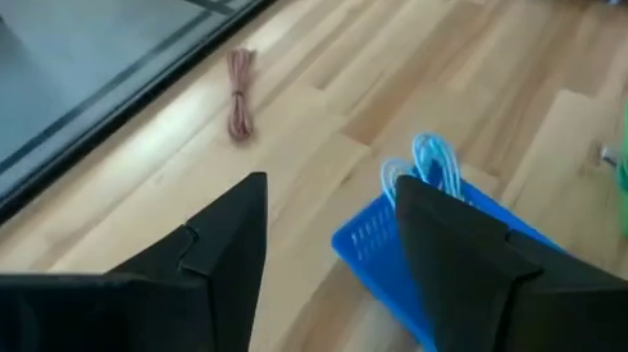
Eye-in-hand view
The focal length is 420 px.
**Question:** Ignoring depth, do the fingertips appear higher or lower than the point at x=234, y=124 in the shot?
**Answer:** Lower.

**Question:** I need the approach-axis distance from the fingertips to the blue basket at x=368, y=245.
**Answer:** 19.6 cm.

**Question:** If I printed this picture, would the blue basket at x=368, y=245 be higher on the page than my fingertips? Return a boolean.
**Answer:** False.

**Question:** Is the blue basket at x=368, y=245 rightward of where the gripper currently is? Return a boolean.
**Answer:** True

